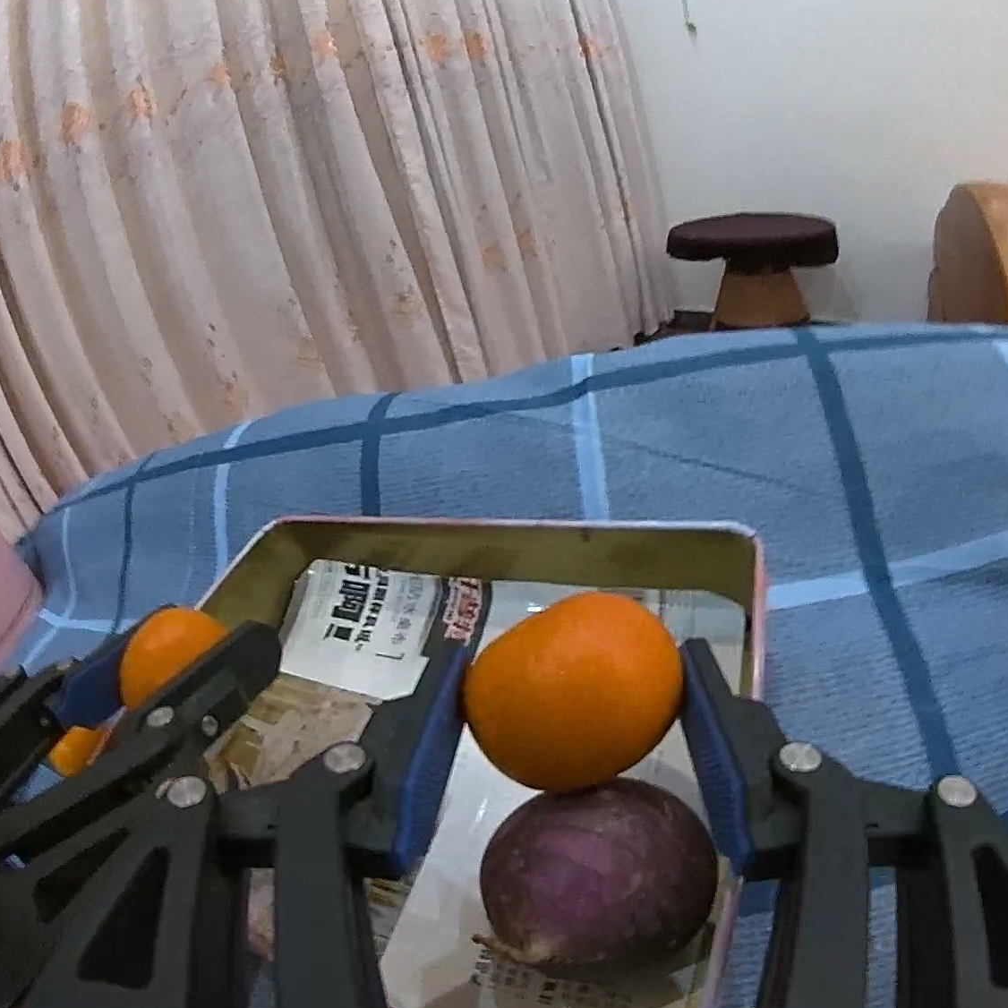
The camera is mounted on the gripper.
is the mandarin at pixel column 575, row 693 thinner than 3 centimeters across no
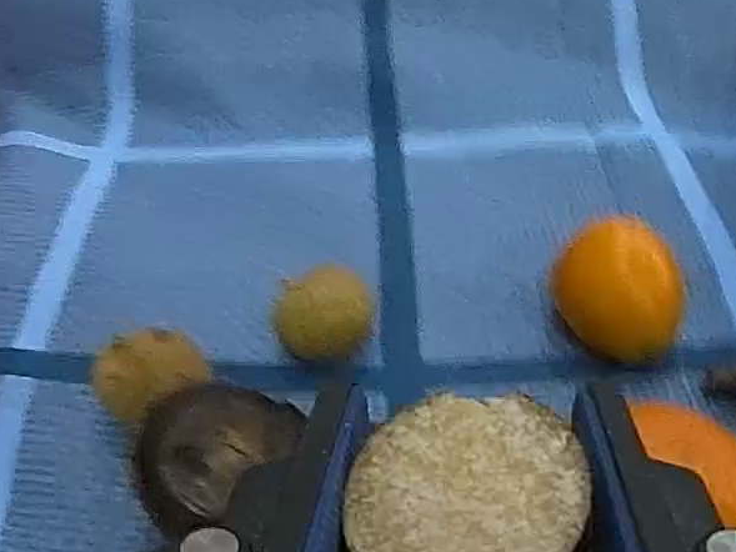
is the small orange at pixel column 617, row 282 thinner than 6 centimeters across yes
